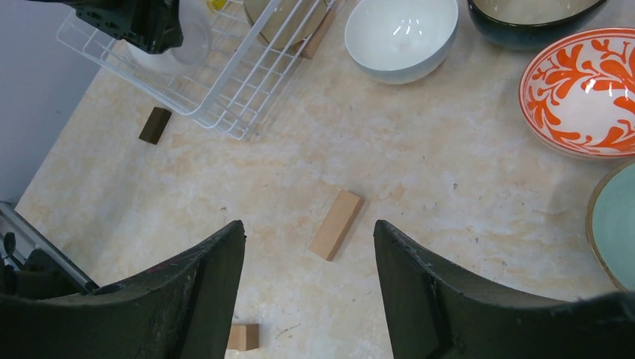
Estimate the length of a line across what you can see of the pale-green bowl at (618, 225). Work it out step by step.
Actual size ≈ 7.4 cm
Edge pixels: (610, 171), (610, 277)
Size in pixels = 277 - 171 = 106 px
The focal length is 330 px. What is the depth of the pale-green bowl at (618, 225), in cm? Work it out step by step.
Distance = focal length * actual size / size in pixels = 330 * 7.4 / 106 = 23.0 cm
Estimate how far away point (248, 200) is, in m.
0.414
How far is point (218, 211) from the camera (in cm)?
42.8
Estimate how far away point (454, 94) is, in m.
0.355
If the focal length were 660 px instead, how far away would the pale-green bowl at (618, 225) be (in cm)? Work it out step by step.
Distance = focal length * actual size / size in pixels = 660 * 7.4 / 106 = 46.1 cm
